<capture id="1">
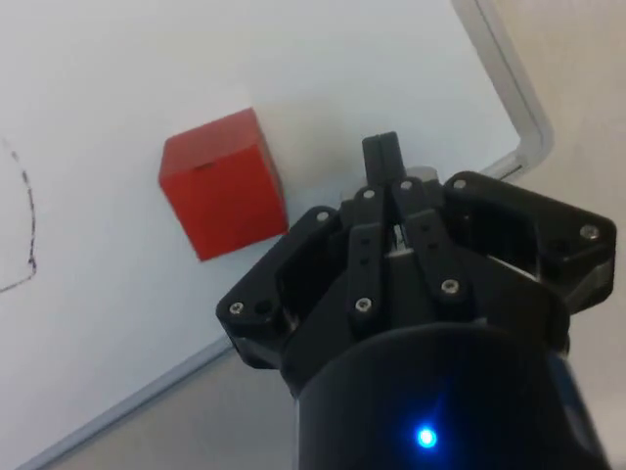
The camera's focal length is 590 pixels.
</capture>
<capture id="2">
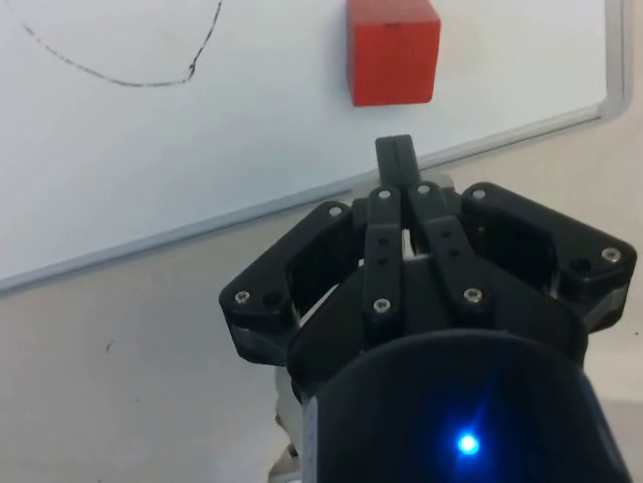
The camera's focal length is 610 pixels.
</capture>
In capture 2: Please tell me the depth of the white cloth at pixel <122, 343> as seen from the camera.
Depth: 558 millimeters.

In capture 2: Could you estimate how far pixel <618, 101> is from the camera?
Its depth is about 434 millimeters.

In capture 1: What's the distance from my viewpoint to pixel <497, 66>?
Looks like 314 millimeters.

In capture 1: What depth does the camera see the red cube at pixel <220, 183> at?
It's roughly 275 millimeters from the lens.

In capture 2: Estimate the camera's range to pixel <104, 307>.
Looks like 530 millimeters.

